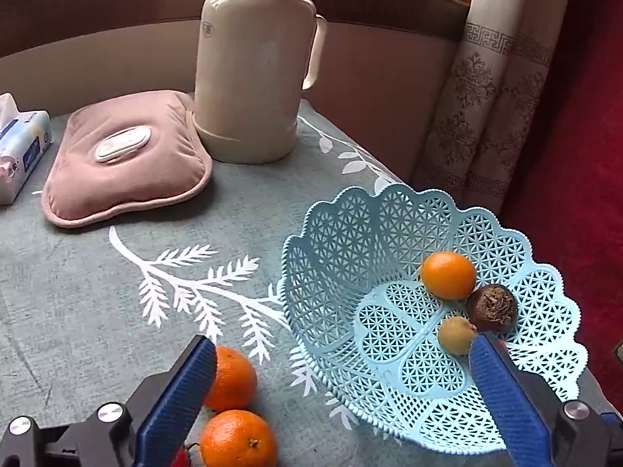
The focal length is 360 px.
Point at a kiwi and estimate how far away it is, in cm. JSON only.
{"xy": [455, 334], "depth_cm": 23.0}
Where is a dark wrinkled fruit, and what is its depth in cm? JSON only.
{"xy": [491, 306], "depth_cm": 25.3}
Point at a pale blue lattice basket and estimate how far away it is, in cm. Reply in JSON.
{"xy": [346, 263], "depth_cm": 27.1}
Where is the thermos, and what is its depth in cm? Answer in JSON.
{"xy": [253, 48], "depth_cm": 30.2}
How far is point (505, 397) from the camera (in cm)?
8.6
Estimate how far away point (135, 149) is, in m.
0.28
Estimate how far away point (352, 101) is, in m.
0.77
